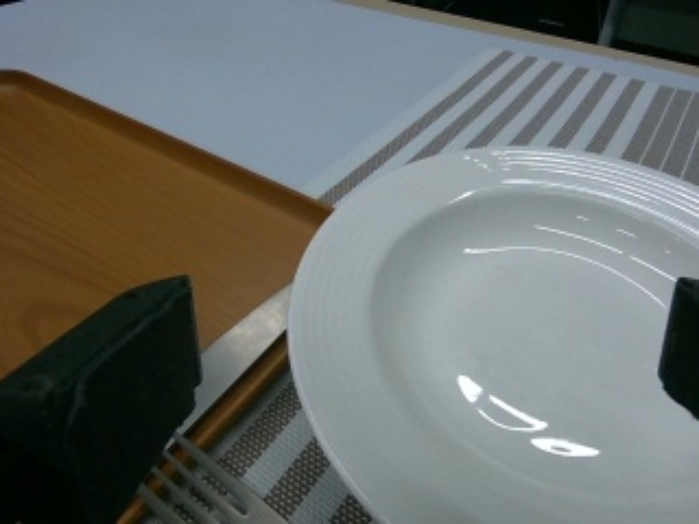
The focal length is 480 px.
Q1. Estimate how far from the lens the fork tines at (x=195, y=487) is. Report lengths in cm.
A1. 16.3 cm.

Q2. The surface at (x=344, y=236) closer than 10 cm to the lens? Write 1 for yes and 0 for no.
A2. 0

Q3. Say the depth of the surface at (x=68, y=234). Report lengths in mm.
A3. 259 mm.

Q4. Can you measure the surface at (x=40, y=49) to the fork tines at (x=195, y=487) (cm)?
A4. 46.9 cm.

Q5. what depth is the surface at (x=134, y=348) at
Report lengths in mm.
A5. 70 mm.

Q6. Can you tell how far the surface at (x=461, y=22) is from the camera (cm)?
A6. 48.5 cm.

